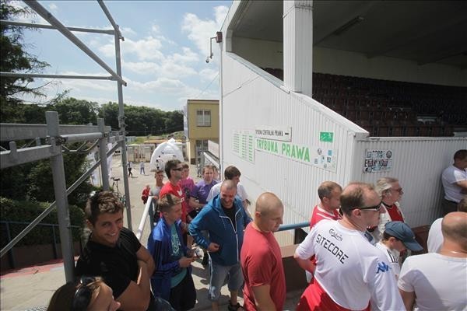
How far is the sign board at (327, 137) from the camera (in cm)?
477.0
